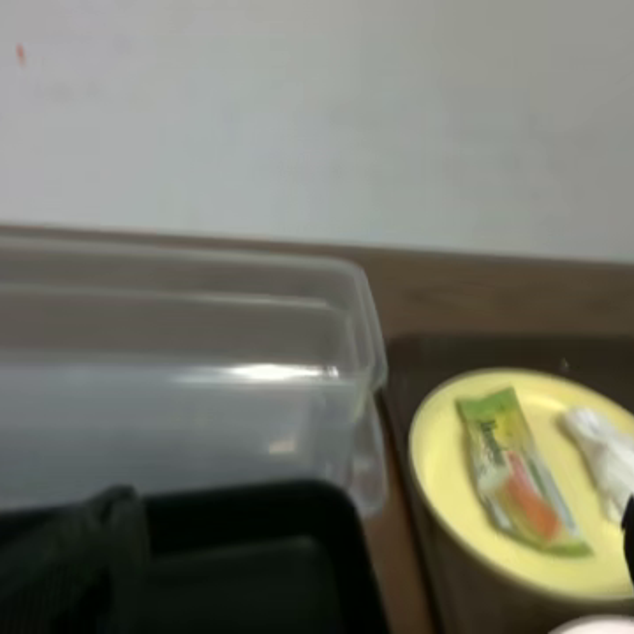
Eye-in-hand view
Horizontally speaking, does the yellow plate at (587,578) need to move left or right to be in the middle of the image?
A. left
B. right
A
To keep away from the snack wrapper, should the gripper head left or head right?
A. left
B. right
A
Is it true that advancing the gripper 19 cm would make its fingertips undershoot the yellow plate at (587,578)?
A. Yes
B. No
B
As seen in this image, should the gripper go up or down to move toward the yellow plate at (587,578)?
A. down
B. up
A
